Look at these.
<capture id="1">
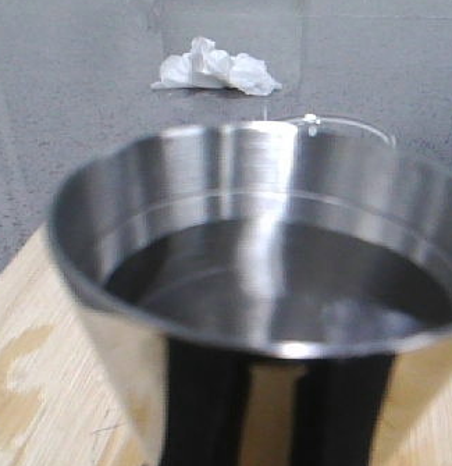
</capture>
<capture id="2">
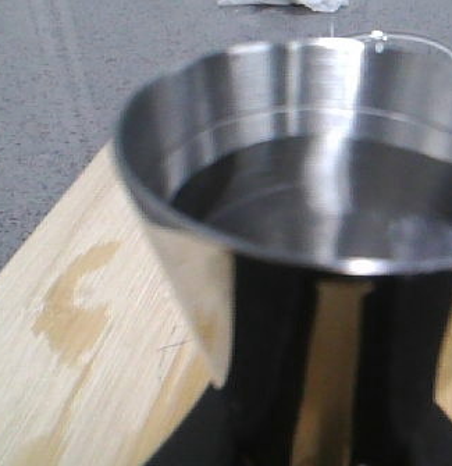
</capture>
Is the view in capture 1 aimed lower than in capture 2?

no

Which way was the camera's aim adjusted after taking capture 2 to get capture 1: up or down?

up

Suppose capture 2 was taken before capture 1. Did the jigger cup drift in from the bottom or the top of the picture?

the top

